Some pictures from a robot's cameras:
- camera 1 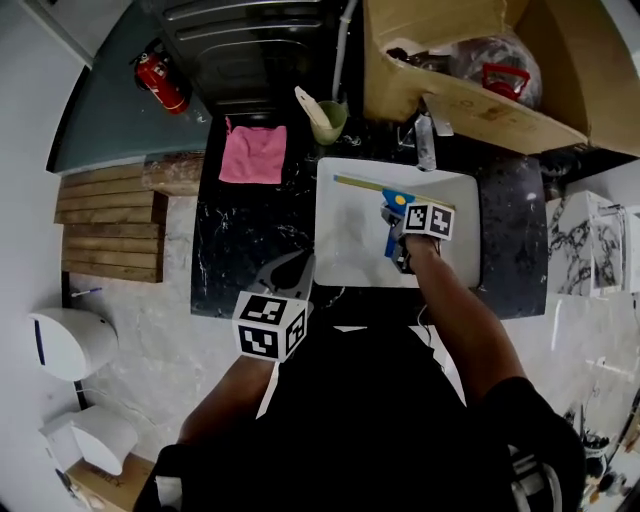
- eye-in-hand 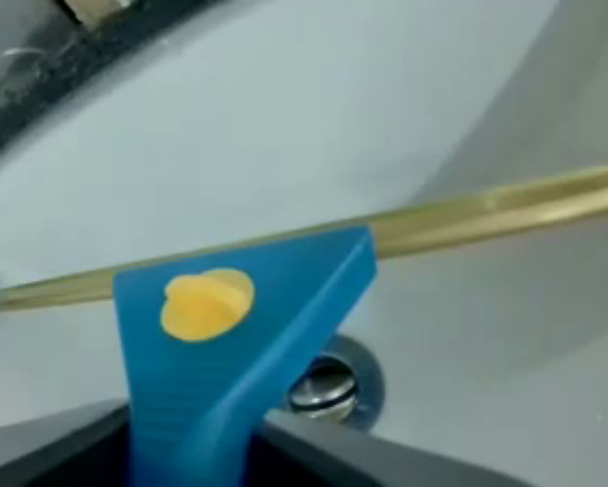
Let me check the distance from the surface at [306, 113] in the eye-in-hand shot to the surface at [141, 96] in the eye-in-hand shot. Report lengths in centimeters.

5.8

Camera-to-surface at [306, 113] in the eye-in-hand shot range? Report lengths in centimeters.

11.3

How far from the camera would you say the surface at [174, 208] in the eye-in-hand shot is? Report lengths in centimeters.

13.4

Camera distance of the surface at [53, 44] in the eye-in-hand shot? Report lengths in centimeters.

31.5

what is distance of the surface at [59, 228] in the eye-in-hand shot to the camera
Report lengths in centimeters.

13.2

